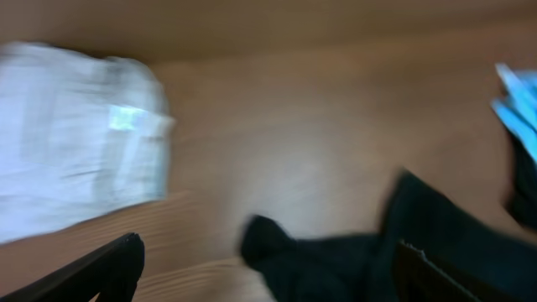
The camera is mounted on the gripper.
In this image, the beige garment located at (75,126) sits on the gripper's left.
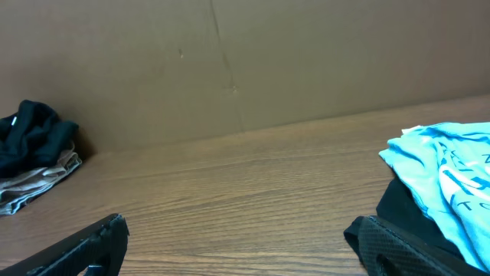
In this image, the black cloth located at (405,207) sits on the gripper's right.
